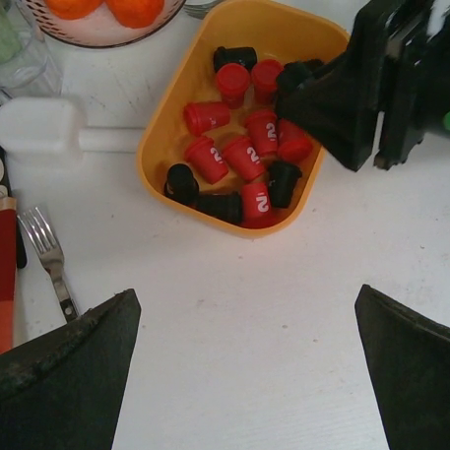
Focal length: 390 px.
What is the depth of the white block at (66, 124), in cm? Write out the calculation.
True span ~ 7.4 cm
Opposite edges: (64, 169), (68, 99)
Span in pixels = sqrt((68 - 64)**2 + (169 - 99)**2) = 70 px
Depth = focal length * true span / span in pixels = 390 * 7.4 / 70 = 41.2 cm
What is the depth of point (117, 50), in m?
0.458
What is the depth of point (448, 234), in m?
0.401
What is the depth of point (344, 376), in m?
0.369
